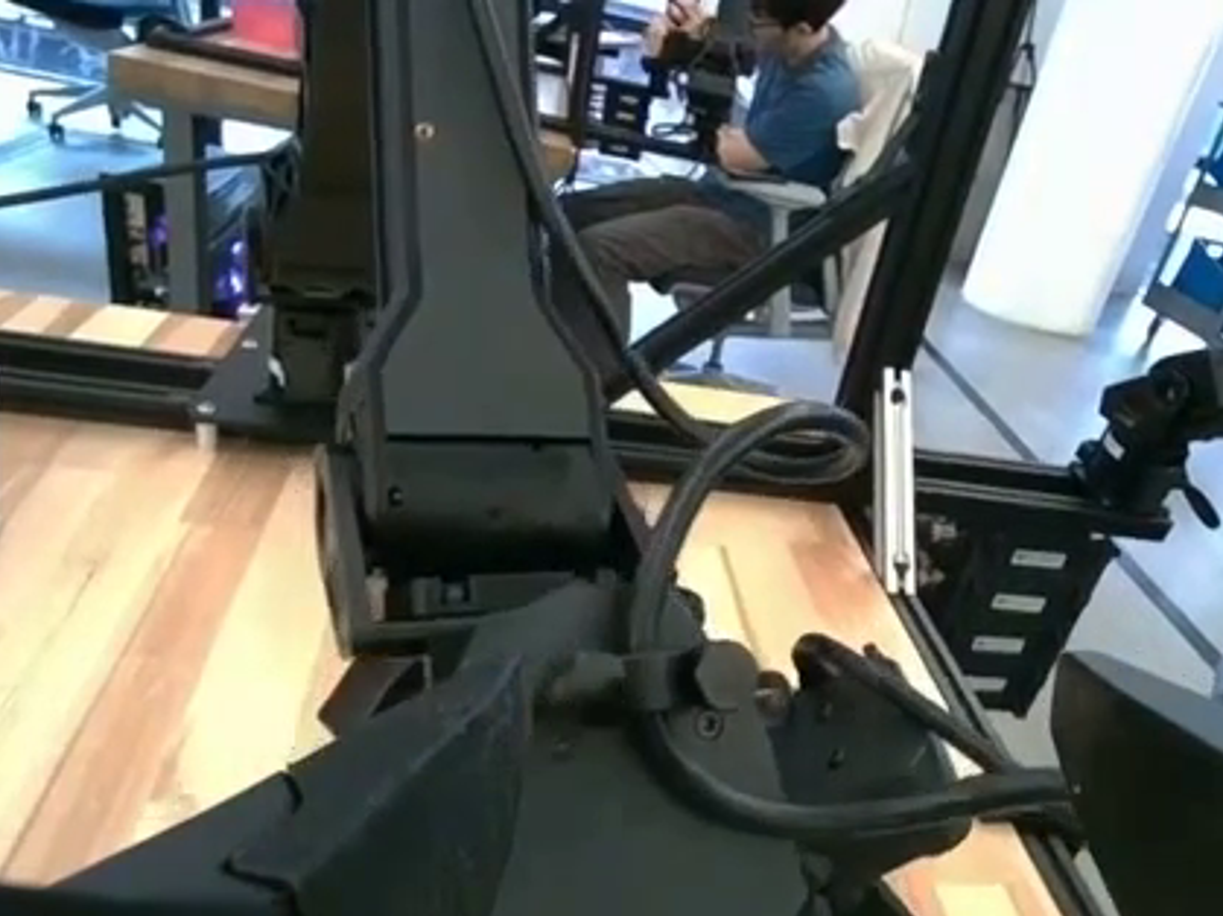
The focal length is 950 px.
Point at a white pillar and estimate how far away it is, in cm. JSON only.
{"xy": [1133, 45], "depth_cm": 372.3}
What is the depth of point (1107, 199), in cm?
399.5
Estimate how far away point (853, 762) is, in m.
0.246
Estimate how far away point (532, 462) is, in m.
0.244
